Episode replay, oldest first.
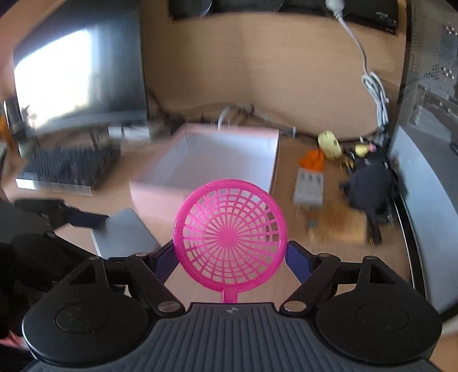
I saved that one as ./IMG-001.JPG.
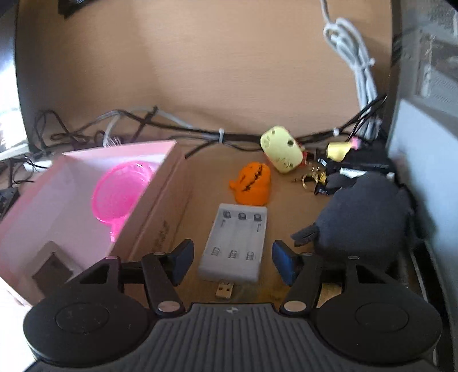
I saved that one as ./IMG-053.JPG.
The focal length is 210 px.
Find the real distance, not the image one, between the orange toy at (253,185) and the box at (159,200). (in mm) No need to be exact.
The distance is about 98 mm.
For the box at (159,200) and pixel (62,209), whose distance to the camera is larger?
That would be pixel (62,209).
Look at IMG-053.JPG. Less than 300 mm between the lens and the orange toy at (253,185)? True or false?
true
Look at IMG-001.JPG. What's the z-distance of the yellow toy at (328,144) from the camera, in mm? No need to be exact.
Approximately 418 mm.
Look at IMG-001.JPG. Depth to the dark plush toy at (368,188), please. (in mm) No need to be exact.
Around 289 mm.
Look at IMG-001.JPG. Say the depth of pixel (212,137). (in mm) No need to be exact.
Estimated at 422 mm.
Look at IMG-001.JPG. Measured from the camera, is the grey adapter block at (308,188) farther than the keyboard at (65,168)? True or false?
false
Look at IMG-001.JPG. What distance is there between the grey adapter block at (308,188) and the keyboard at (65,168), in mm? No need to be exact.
That's roughly 549 mm.
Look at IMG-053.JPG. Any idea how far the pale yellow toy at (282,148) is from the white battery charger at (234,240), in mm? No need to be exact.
~136 mm
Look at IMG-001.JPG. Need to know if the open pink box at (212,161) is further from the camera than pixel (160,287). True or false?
true
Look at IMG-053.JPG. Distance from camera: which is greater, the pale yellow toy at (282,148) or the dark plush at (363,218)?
The pale yellow toy is farther.
